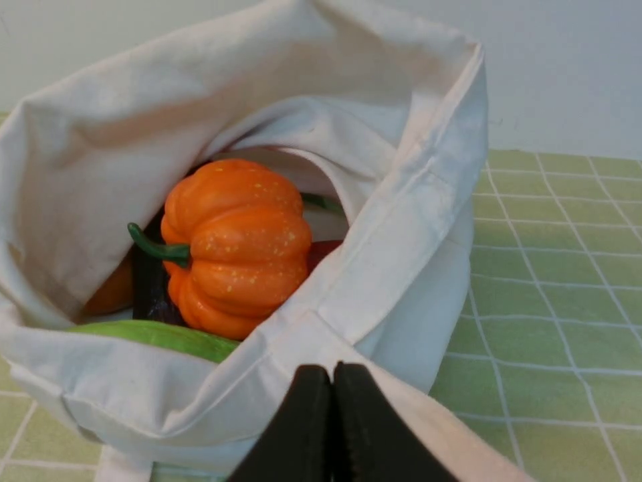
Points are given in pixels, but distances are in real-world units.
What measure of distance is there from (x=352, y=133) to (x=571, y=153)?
33.7 centimetres

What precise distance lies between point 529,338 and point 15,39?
466 mm

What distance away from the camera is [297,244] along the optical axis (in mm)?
268

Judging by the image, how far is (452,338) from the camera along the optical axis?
354 millimetres

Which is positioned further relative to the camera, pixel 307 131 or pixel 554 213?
pixel 554 213

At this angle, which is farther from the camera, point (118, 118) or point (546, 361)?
point (546, 361)

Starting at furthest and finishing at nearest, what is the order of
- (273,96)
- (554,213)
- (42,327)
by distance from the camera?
1. (554,213)
2. (273,96)
3. (42,327)

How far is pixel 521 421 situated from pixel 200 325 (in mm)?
168

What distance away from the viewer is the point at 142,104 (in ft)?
0.861

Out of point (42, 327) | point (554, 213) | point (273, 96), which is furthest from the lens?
point (554, 213)

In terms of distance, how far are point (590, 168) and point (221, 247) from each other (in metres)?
0.410

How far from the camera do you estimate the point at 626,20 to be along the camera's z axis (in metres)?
0.489

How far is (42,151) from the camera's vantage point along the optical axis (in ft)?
0.831

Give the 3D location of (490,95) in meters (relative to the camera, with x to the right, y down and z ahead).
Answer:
(0.146, -0.126, 0.532)

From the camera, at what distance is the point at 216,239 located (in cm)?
25.7

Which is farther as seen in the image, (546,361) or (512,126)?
(512,126)

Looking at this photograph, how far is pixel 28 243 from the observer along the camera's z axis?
0.258m

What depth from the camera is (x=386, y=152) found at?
306mm

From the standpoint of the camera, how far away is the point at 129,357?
216 millimetres

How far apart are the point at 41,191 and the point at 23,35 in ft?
1.029

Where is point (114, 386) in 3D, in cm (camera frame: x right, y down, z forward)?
(-7.3, 5.1, 21.1)

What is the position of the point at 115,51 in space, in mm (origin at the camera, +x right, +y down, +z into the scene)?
(-175, -161, 512)

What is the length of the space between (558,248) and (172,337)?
302 mm
